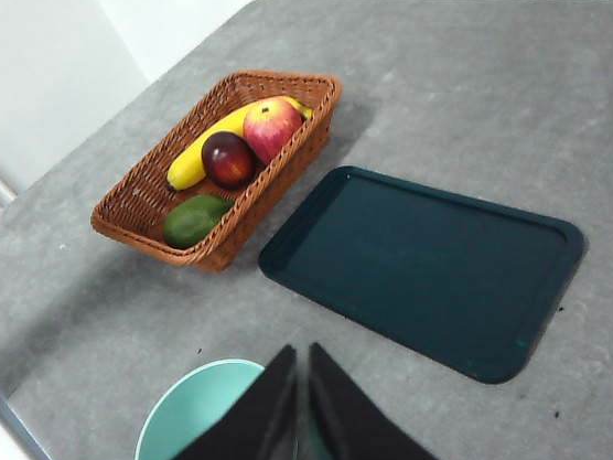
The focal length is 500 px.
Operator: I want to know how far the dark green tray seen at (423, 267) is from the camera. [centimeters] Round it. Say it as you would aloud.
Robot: Forty-five centimetres
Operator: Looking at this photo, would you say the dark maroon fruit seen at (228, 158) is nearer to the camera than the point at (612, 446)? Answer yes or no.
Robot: No
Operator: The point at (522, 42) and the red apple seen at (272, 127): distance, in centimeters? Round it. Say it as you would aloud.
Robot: Thirty-three centimetres
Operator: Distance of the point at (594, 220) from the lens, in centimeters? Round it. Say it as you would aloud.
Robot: Forty-three centimetres
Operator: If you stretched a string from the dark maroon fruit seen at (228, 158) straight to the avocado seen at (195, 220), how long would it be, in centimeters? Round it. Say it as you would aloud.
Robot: Nine centimetres
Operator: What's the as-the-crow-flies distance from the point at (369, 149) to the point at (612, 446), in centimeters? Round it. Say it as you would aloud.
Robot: Thirty-seven centimetres
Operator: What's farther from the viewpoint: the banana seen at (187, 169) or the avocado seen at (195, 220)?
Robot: The banana
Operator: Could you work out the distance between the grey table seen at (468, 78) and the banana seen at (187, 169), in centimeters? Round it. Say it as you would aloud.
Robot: Thirty-five centimetres
